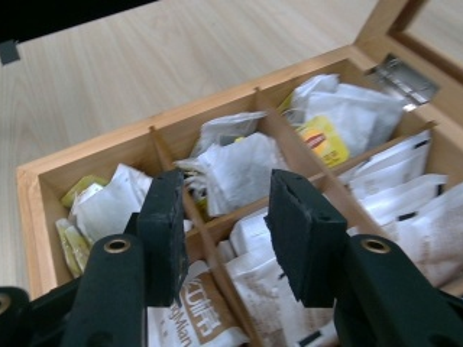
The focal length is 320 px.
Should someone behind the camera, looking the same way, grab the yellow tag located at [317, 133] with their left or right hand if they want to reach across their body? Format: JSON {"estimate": "left"}
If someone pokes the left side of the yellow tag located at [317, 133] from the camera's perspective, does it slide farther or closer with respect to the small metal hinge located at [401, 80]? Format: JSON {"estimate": "closer"}
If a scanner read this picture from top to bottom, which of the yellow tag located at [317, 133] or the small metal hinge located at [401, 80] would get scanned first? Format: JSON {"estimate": "the small metal hinge"}
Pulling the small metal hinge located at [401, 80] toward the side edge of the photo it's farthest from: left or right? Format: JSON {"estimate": "left"}
